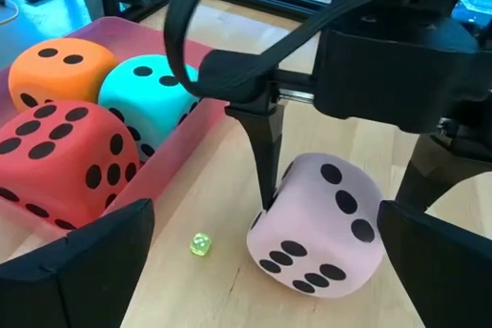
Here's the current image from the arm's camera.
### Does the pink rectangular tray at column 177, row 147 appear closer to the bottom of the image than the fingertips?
no

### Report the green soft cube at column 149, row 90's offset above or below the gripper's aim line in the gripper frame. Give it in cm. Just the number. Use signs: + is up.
2.2

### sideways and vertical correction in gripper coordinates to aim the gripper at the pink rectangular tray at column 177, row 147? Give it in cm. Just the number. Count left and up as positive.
[6.2, -3.0]

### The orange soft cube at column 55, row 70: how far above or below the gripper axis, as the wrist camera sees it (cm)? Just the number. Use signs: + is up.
3.8

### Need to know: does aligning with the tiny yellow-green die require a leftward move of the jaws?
yes

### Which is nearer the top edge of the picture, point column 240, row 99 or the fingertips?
point column 240, row 99

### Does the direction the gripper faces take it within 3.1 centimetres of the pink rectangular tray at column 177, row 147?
no

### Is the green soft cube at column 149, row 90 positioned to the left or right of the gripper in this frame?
left

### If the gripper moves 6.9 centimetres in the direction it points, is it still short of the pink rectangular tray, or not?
yes

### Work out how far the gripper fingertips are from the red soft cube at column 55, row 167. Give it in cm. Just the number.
14.4

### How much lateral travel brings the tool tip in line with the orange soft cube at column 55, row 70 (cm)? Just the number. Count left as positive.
16.4

